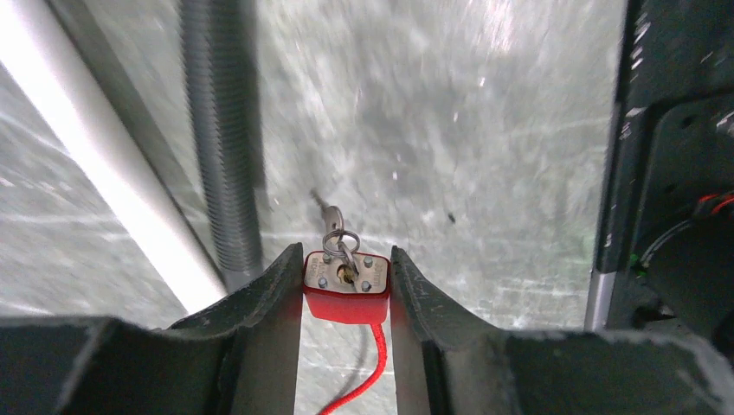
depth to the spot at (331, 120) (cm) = 18.9
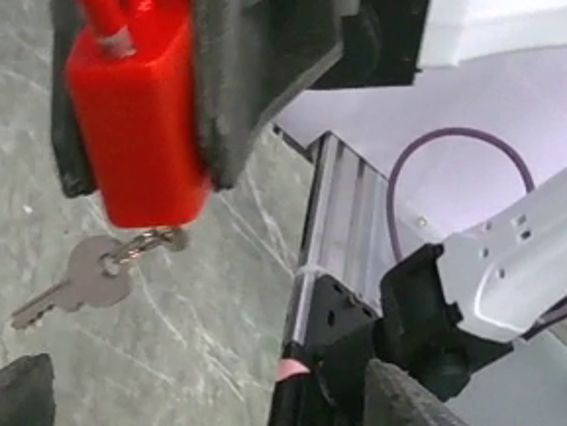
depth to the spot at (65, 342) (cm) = 49.3
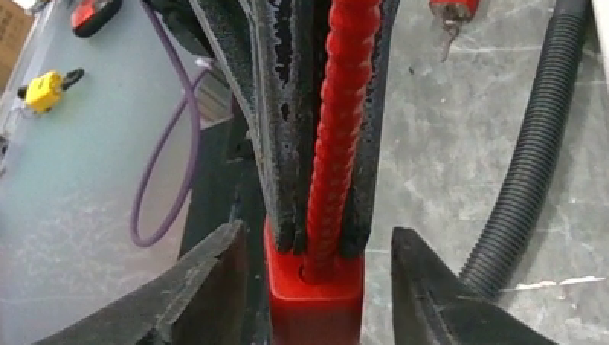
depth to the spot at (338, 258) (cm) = 12.2
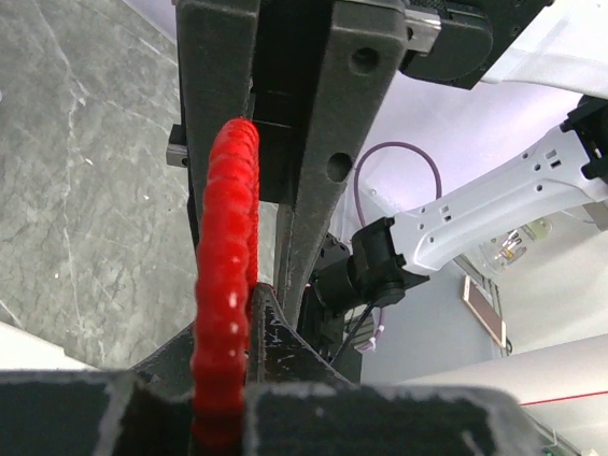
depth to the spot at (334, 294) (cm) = 57.9
